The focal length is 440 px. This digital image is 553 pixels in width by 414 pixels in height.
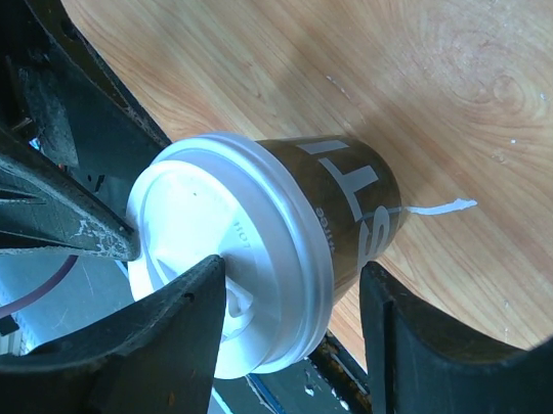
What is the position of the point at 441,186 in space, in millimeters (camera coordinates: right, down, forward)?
(74, -9, 192)

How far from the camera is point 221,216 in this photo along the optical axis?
0.444 ft

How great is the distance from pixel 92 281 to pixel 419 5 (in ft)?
1.374

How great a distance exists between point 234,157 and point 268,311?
4.8 cm

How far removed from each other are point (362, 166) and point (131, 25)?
0.212 meters

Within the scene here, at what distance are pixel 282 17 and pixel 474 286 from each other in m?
0.162

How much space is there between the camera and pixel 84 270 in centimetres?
47.7

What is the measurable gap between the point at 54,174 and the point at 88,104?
46mm

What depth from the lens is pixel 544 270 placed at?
0.172 meters

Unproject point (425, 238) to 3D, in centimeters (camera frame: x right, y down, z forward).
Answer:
(7.1, 1.5, 20.5)

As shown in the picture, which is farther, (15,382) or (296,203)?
(296,203)

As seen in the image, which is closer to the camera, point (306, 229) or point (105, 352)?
point (105, 352)

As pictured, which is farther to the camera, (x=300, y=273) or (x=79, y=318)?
(x=79, y=318)

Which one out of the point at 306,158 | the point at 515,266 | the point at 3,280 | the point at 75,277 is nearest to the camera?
the point at 306,158

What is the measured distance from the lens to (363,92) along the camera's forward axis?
0.206 meters

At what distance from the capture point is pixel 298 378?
29.9 cm

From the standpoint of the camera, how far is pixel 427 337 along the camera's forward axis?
7.8cm

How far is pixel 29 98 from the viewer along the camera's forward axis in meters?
0.198

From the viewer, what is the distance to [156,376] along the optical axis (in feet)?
0.270

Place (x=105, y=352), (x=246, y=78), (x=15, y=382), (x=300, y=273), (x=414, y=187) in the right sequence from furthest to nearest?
(x=246, y=78) > (x=414, y=187) > (x=300, y=273) > (x=105, y=352) > (x=15, y=382)

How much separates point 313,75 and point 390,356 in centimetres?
16.8

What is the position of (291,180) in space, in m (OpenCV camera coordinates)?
(0.005, -0.008, 0.135)

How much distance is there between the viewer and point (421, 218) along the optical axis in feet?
0.667
